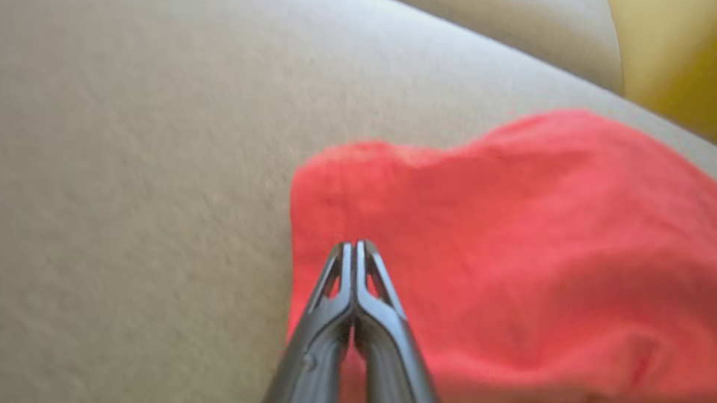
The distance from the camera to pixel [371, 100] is 24.9 cm.
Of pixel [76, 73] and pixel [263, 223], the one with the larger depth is pixel [76, 73].
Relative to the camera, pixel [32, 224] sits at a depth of 16.0 cm.
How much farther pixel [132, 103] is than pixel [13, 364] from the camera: 8.5 cm.
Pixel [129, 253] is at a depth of 15.9 cm.
